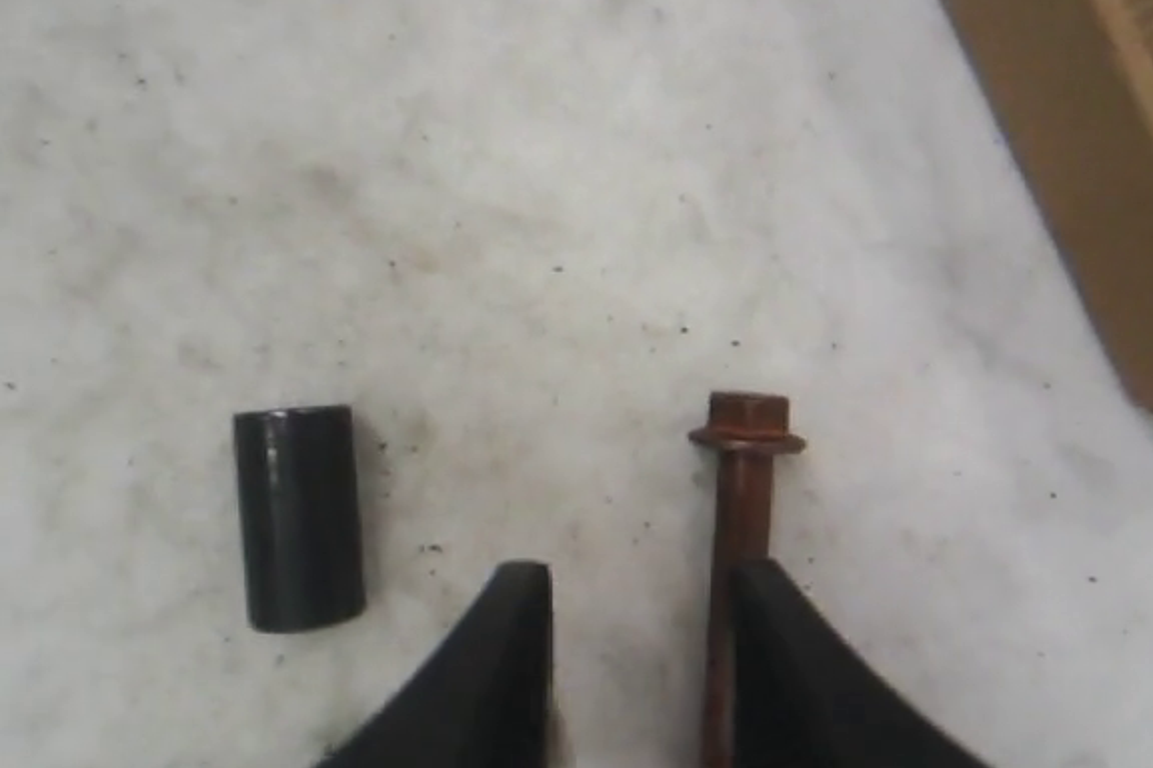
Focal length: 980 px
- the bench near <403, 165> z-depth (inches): 7
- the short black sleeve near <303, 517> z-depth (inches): 6
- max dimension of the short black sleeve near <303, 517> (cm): 3
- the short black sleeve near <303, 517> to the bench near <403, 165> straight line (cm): 6
